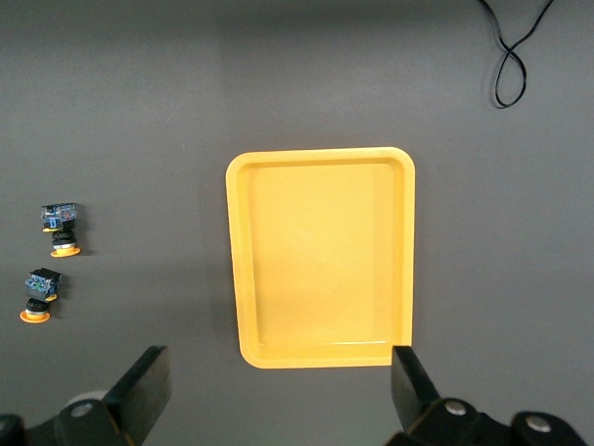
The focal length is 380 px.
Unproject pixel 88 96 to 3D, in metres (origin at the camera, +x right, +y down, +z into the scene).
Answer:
(-0.304, -0.184, 0.550)

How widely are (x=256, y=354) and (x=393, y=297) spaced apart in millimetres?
233

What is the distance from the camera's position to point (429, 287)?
1.925 feet

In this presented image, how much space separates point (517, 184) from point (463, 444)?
1.814 ft

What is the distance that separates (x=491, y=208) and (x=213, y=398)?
544mm

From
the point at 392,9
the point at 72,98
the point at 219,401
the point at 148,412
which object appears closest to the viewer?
the point at 148,412

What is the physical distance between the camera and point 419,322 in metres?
0.599

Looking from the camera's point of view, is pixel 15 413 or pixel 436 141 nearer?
pixel 436 141

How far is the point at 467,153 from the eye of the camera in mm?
545

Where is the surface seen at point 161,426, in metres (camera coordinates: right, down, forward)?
(-0.237, 0.357, 0.656)

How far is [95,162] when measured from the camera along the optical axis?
569 mm

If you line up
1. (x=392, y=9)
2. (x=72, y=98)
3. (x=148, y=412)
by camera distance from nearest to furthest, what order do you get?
(x=148, y=412) → (x=392, y=9) → (x=72, y=98)

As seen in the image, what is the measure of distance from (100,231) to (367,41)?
489 mm

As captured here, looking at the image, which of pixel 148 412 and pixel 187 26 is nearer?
pixel 148 412

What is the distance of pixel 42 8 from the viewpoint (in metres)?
0.529

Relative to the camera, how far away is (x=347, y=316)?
1.967 feet

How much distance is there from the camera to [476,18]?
0.510 metres

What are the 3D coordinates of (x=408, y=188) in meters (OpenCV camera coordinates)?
(0.156, -0.048, 0.530)

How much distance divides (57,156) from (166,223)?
0.629ft

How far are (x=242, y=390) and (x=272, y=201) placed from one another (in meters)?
0.327

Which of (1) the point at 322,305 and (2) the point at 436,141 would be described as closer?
(2) the point at 436,141

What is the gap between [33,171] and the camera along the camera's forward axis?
1.891ft

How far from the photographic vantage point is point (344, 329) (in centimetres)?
60.4
